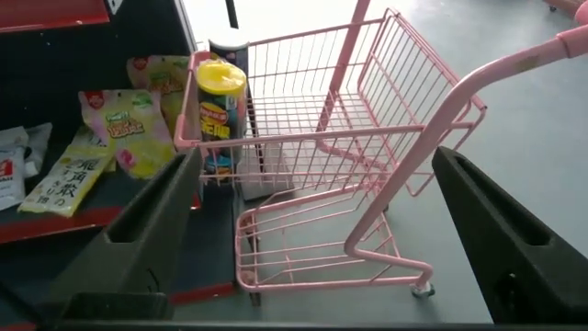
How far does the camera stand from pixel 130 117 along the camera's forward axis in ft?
1.97

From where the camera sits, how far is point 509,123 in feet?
5.15

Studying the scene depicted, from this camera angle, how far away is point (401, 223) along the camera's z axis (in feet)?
3.92

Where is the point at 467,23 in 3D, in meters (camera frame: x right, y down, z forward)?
(1.396, -1.132, 2.387)

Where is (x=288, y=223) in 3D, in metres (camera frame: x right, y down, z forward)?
(-0.011, 0.226, 1.181)

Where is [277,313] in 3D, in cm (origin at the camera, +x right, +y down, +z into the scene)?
(-4.8, 48.3, 99.2)

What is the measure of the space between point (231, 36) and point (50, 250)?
0.99m

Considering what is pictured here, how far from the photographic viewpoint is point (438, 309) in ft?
3.29

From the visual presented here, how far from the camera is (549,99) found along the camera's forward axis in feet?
5.55

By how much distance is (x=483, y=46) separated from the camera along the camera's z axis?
2.15 meters

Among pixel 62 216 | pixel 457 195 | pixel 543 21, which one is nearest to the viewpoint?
pixel 457 195

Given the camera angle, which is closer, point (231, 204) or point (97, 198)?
point (97, 198)

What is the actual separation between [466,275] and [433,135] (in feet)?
2.91

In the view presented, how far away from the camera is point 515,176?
1.36 meters

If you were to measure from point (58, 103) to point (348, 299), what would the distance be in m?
1.02

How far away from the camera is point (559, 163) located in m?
1.41

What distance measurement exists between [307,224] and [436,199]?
1.822 feet

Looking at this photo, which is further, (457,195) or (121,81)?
(121,81)

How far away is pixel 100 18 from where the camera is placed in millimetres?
361

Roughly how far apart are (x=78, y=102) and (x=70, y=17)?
0.49 metres

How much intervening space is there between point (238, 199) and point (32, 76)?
722 millimetres

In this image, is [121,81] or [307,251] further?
[307,251]

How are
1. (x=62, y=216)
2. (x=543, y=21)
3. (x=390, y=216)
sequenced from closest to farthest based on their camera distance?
1. (x=62, y=216)
2. (x=390, y=216)
3. (x=543, y=21)
